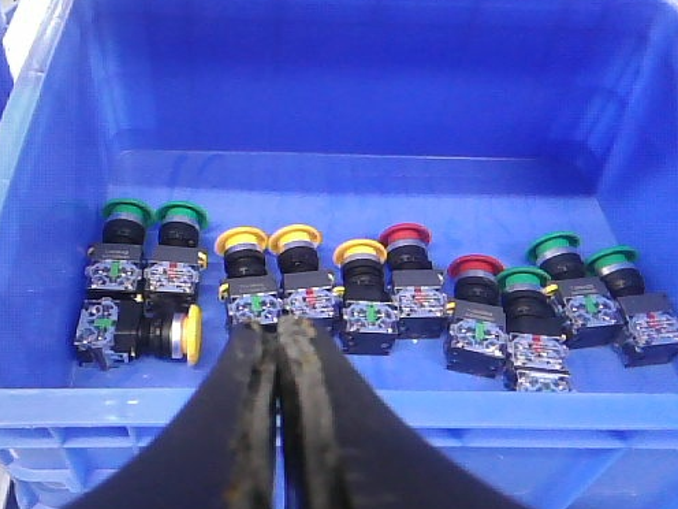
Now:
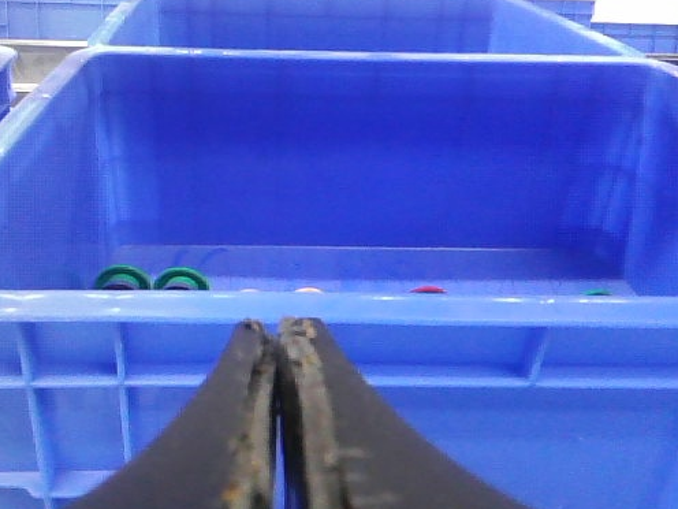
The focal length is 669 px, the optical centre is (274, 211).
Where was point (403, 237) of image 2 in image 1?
[394, 146]
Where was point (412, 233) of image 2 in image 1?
[402, 143]
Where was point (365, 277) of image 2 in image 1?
[354, 191]
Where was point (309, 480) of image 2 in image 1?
on the gripper
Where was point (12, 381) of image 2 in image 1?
[48, 443]
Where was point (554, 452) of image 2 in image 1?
[476, 468]
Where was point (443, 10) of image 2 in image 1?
out of view
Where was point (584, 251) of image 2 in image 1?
[566, 161]
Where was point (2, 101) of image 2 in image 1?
out of view
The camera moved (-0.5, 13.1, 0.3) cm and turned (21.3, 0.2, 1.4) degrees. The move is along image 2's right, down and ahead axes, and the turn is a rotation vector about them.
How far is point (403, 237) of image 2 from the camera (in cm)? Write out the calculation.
In image 1: (394, 146)
Lens distortion: small
Corrected for the turn = (394, 146) rotated by (-21.3, -0.2, -1.4) degrees = (397, 397)
Shift in y = 397 - 237 = 160 px
Pixels from centre = 397 - 211 = 186 px
Depth = (focal length * move down - pixels from centre * move ahead) / shift = (669 * 13.1 - 186 * 0.3) / 160 = (8763.9 - 55.8) / 160 = 8708.1 / 160 = 54.4 cm
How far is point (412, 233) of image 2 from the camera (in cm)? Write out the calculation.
In image 1: (402, 143)
Lens distortion: small
Corrected for the turn = (402, 143) rotated by (-21.3, -0.2, -1.4) degrees = (405, 393)
Shift in y = 393 - 233 = 160 px
Pixels from centre = 393 - 211 = 182 px
Depth = (focal length * move down - pixels from centre * move ahead) / shift = (669 * 13.1 - 182 * 0.3) / 160 = (8763.9 - 54.6) / 160 = 8709.3 / 160 = 54.4 cm
